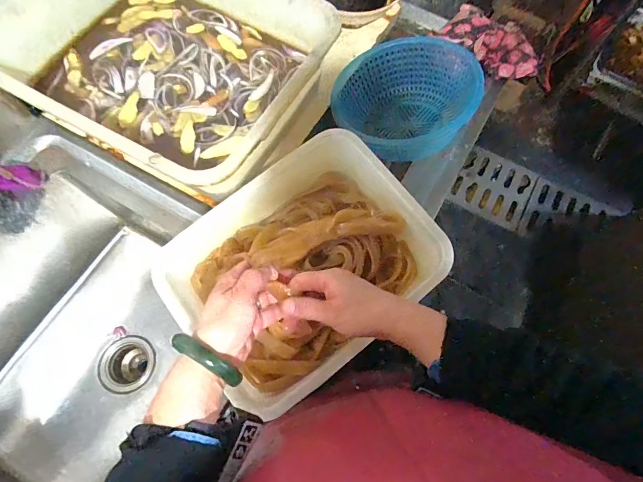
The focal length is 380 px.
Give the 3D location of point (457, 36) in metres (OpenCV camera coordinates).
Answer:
(0.269, -0.401, 0.732)

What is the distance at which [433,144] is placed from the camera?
64.2 centimetres

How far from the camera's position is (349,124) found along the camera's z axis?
667 millimetres

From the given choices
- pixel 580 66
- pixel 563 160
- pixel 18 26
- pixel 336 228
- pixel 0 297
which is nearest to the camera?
pixel 336 228

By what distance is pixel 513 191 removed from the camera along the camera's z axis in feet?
4.961

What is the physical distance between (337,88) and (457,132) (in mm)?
227

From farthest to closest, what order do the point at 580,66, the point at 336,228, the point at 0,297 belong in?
the point at 580,66 > the point at 0,297 > the point at 336,228

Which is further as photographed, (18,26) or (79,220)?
(79,220)

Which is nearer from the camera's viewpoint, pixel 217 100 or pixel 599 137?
pixel 217 100

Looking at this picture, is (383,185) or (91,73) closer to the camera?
(383,185)

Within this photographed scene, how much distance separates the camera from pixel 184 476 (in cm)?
30.2

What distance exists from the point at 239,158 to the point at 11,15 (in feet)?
1.463

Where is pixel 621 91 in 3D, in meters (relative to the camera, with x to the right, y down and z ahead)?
(1.189, -0.590, 1.433)

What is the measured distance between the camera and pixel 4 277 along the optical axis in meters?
0.728

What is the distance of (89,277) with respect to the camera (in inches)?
35.44

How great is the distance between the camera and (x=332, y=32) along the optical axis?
573 mm

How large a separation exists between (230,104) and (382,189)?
0.286m

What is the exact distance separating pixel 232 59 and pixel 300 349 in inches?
19.36

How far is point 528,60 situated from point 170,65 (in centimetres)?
64.0

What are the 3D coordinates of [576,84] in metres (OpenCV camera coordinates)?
(1.058, -0.645, 1.509)

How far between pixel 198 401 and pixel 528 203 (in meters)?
1.511

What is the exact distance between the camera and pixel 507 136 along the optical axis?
1.635 meters

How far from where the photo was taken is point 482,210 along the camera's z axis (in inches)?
59.26
